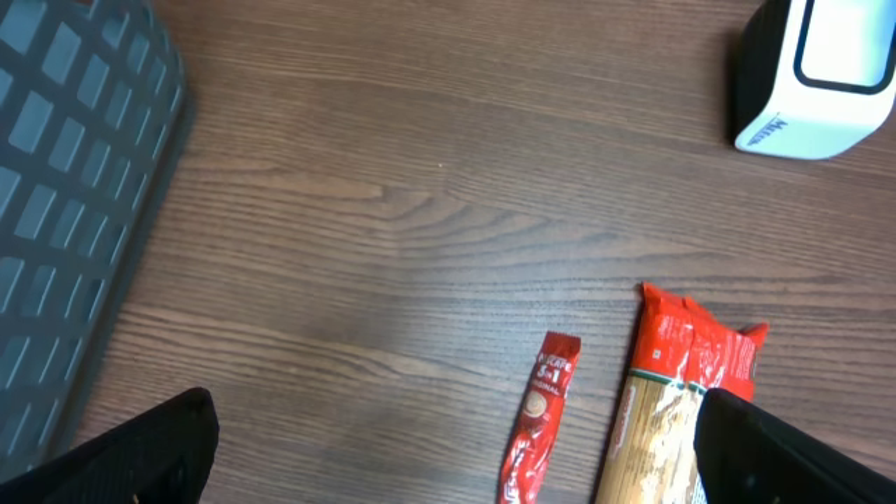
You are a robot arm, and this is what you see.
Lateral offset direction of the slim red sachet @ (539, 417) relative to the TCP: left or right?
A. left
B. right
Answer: B. right
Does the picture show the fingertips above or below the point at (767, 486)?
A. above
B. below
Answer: A. above
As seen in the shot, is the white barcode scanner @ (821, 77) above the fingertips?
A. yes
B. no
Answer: A. yes
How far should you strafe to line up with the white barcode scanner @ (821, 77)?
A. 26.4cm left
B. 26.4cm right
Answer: B. 26.4cm right
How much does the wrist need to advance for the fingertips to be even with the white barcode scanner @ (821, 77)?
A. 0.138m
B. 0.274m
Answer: B. 0.274m
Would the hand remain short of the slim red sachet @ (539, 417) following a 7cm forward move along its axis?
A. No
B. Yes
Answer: B. Yes
